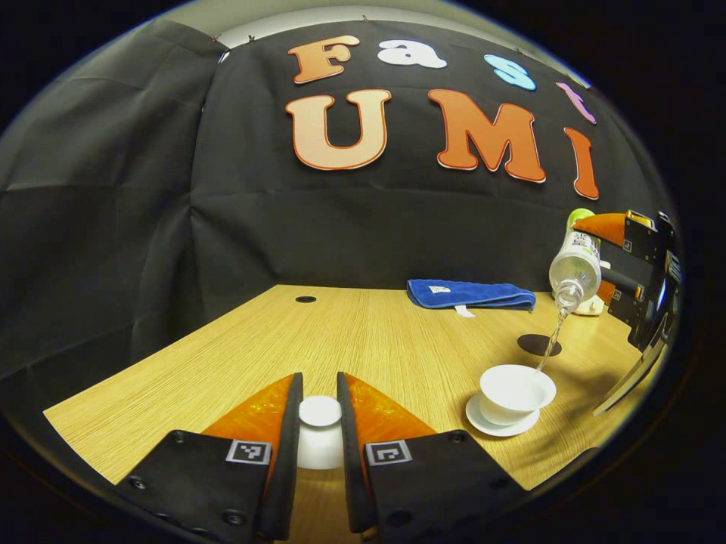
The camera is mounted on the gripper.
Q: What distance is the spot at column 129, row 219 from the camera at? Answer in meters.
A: Roughly 0.357 meters.
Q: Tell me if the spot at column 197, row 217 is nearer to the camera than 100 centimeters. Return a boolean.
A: true
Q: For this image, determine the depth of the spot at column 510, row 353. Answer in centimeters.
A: The depth is 34.7 centimeters.
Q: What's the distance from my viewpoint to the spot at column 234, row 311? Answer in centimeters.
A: Its depth is about 48.0 centimeters.
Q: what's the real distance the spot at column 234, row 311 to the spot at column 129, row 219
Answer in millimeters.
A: Roughly 378 millimeters in a straight line.
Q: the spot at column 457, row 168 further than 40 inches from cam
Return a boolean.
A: false
